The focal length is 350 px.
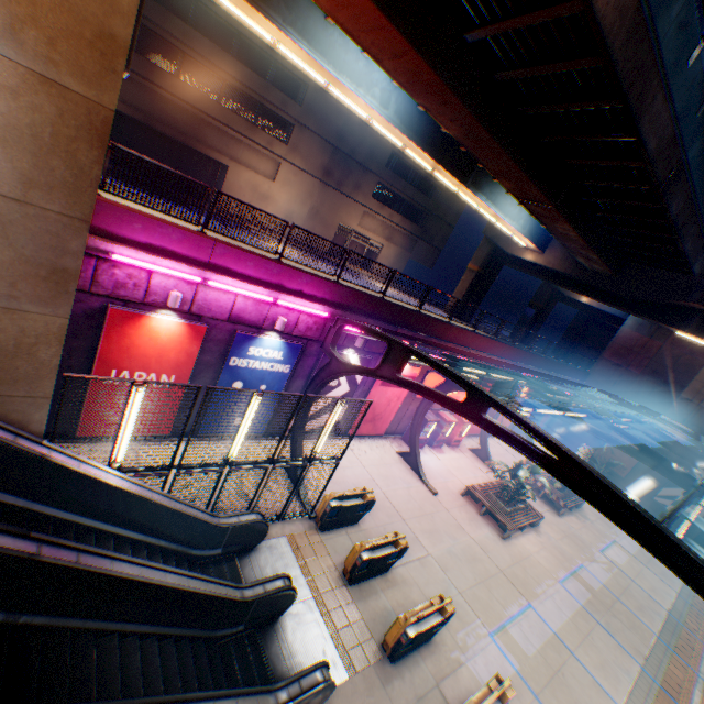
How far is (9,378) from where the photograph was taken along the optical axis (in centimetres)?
538

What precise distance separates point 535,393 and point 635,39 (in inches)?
923

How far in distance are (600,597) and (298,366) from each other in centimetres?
1640

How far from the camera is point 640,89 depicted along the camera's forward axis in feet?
32.2

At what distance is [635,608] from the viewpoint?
15.7m

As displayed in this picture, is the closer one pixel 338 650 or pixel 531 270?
pixel 338 650

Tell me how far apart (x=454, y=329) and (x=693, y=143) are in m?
10.9

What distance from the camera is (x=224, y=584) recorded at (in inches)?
291

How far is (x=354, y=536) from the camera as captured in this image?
481 inches

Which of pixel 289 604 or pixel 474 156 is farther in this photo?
pixel 474 156

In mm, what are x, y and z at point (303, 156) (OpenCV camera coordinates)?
(-4150, -16554, 29844)

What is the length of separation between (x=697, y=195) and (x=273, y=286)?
60.6 feet

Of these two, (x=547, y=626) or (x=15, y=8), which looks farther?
(x=547, y=626)

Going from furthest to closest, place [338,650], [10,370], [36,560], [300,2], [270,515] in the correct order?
[300,2]
[270,515]
[338,650]
[10,370]
[36,560]

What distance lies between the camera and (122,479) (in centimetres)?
707

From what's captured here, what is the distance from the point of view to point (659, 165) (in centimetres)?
1238

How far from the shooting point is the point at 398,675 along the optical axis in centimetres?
878

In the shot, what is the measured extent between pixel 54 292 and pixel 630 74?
45.9 feet

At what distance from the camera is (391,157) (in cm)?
3494

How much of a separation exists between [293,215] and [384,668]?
31362 millimetres

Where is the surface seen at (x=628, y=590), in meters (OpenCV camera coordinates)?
(13.19, 11.35, 16.78)

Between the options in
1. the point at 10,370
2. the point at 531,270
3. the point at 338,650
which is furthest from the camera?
the point at 531,270

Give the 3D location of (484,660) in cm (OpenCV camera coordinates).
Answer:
(384, 894, 1020)
